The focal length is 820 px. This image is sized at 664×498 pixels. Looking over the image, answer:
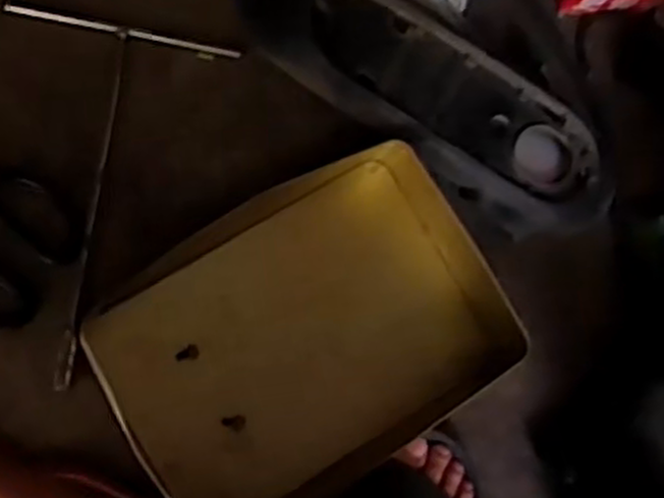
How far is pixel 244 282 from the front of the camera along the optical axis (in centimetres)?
67.4

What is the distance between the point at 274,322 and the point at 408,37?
0.889 feet

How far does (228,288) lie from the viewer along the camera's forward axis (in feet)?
2.196

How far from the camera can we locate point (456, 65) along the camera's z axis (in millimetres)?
746

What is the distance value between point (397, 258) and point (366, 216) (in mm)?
46

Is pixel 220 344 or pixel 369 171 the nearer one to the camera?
pixel 220 344

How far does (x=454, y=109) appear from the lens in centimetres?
74.5

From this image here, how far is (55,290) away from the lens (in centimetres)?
63.4

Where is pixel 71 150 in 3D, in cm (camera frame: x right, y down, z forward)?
(-21.5, -8.2, 66.3)

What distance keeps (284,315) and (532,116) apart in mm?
279

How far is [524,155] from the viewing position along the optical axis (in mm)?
751

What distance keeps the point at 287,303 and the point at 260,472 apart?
0.142m

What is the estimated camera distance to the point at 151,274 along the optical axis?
2.161 ft

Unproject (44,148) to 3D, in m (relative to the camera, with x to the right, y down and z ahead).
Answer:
(-0.237, -0.083, 0.657)

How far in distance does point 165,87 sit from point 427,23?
23.2cm

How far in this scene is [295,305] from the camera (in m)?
0.692

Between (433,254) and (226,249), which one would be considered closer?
(226,249)

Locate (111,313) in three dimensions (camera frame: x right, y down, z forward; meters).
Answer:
(-0.180, 0.052, 0.647)

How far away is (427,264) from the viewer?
742 mm

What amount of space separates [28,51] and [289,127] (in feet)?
0.741

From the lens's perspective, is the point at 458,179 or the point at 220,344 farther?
the point at 458,179
